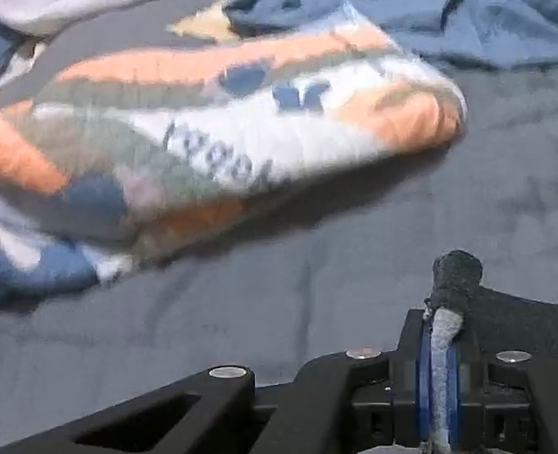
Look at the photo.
Prompt: Which one is deeper in the image, the point at (500, 162) or the point at (534, 379)?
Response: The point at (500, 162)

Prompt: Camera distance of the point at (496, 35)? (Unit: centimetres) Roughly is fine.
Response: 49 centimetres

Prompt: Which one's further back, the point at (556, 172) or the point at (326, 50)?
Response: The point at (326, 50)

Prompt: I'm wondering how far the point at (556, 172) is from the point at (505, 130). (Unit: centimetres) Roughly is fine.
Response: 5 centimetres

Prompt: Say whether the point at (167, 248) sits closer to the lens than the point at (505, 130) does.
Response: Yes

Prompt: Measure the straight-line distance from the point at (534, 379) to the point at (167, 248). (Unit: centimetres) Roughly is fine.
Response: 24 centimetres

